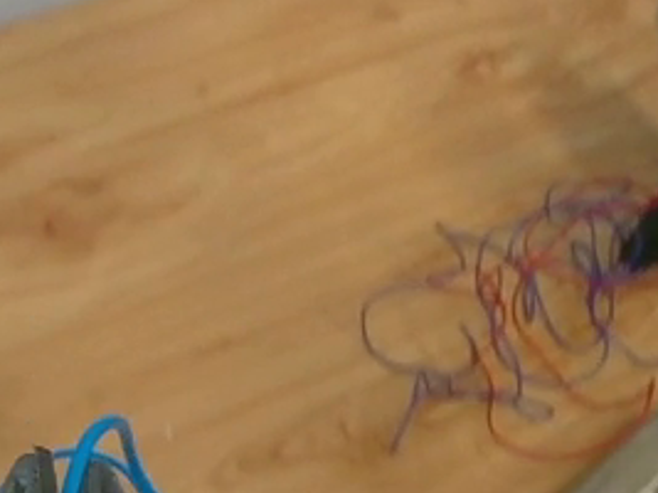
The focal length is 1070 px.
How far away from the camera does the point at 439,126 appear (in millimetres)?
716

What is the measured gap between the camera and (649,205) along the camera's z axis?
0.72 metres

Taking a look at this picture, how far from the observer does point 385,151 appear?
27.32 inches

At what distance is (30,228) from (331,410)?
0.20m

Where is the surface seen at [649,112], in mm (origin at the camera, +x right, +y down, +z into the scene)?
(200, -84, 770)

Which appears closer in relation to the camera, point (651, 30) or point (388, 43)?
point (388, 43)

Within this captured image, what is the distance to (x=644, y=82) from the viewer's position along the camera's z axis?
2.574 feet

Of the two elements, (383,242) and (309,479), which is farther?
(383,242)

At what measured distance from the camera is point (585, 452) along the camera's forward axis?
613mm

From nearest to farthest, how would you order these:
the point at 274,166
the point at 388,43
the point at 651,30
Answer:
the point at 274,166 → the point at 388,43 → the point at 651,30

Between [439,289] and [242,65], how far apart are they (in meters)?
0.19

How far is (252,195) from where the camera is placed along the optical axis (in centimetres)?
64.8

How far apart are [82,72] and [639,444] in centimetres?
38.3

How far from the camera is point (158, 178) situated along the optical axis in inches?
25.03

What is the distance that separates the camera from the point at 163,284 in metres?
0.60

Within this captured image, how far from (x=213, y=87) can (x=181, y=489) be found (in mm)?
269

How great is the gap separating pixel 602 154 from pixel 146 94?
291mm

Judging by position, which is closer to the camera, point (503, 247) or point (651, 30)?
point (503, 247)

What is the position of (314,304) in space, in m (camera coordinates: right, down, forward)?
(-0.010, 0.033, 0.618)

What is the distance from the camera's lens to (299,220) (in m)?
0.65

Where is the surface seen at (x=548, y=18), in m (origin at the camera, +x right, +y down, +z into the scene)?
(0.141, -0.153, 0.797)

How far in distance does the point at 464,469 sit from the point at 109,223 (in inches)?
9.35

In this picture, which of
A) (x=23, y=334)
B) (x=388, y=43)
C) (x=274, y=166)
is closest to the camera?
(x=23, y=334)
